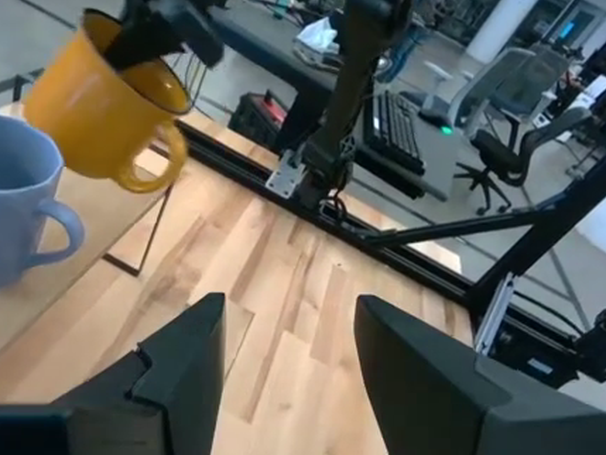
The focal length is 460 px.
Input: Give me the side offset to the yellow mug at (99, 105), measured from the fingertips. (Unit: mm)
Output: left: 122
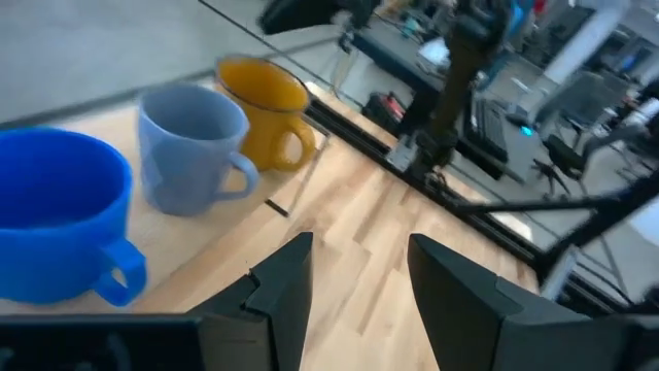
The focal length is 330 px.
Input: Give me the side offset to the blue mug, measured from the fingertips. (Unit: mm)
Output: left: 209
